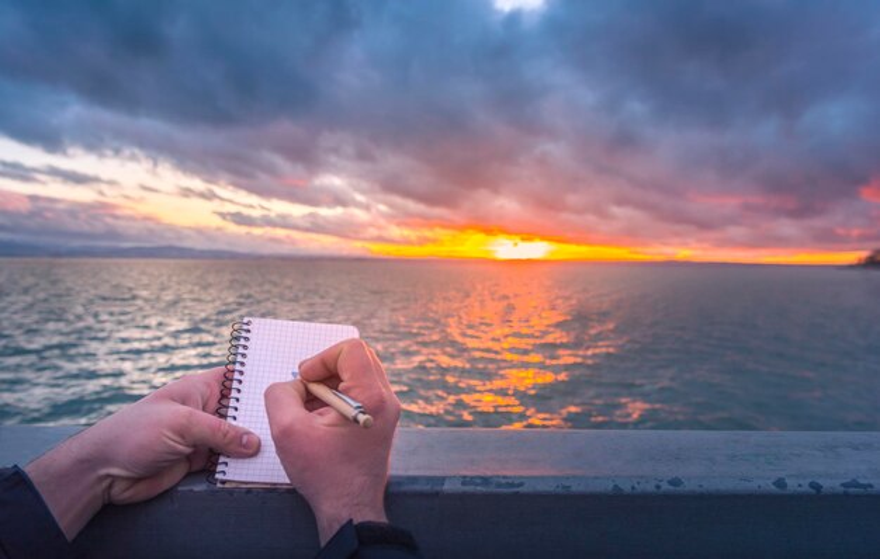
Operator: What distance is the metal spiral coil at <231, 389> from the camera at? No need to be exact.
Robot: 60 cm
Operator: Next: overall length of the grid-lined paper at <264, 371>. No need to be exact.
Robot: 16 cm
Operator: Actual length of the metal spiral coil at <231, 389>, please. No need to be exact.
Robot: 15 cm
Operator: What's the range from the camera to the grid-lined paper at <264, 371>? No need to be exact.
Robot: 60 cm
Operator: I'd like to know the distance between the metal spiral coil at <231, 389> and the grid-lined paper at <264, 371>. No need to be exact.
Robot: 3 cm
